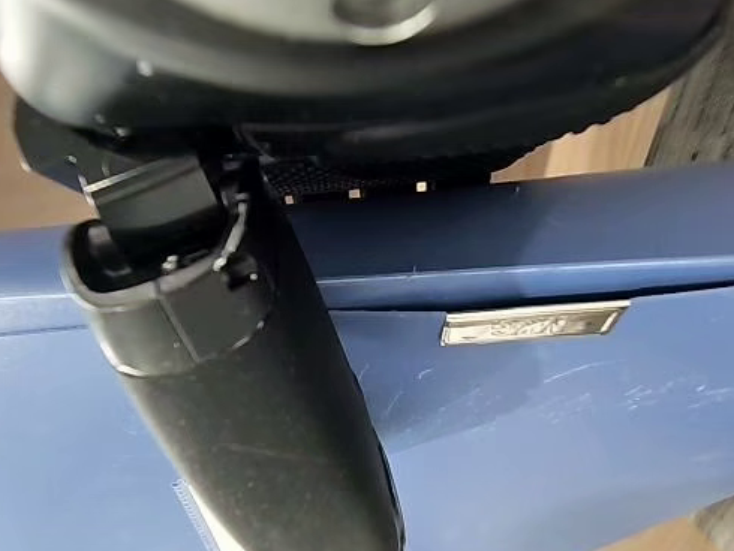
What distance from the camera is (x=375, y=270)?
0.10 metres

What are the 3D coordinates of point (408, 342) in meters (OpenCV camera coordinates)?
(0.009, 0.016, 0.105)

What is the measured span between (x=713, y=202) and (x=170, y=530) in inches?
6.84

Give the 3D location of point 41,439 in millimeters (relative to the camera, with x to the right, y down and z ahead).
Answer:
(-78, 39, 99)

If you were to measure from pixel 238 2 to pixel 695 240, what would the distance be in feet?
0.38

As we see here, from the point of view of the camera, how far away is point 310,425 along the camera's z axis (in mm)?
67

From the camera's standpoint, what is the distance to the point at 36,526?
0.11 meters

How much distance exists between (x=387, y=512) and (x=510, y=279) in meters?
0.05

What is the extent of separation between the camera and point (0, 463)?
0.10 metres

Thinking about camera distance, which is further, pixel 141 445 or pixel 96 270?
pixel 141 445

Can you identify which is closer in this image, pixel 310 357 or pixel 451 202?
pixel 310 357

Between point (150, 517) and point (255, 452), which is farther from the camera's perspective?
point (150, 517)

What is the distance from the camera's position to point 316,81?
0.161ft

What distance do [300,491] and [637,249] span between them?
91mm

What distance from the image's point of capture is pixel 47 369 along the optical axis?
0.09 meters

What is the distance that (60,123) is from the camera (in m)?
0.06

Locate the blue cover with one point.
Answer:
(568, 434)

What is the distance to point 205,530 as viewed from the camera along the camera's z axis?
0.422 ft
